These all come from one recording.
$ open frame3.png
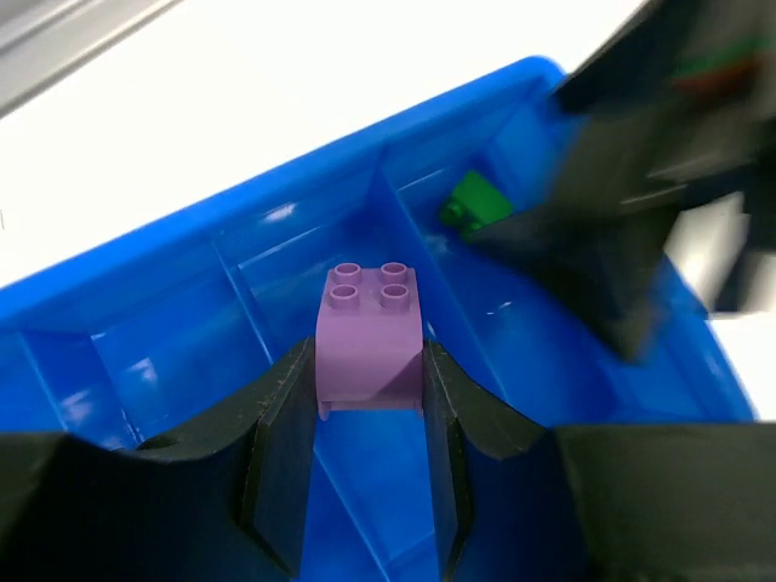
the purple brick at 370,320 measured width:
31 millimeters
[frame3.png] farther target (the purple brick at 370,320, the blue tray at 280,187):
The blue tray
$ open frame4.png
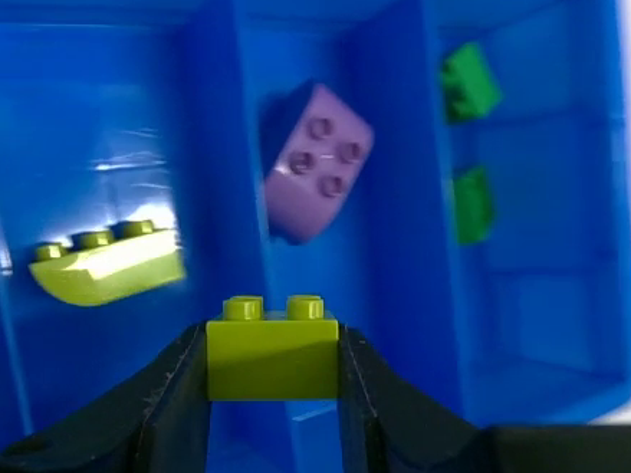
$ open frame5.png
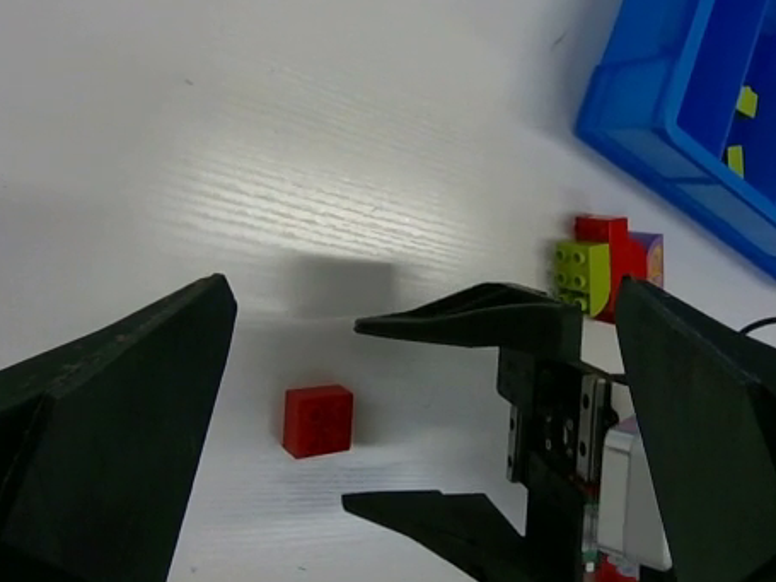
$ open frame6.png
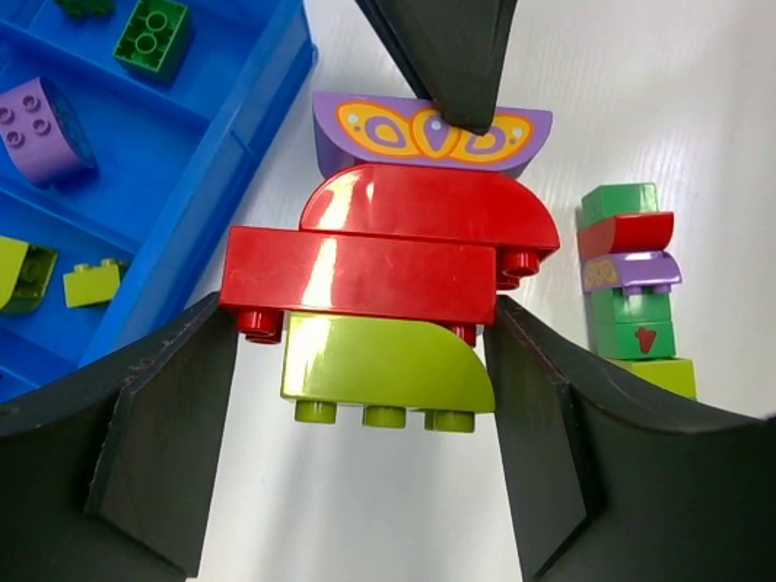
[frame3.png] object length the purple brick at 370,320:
47 millimeters
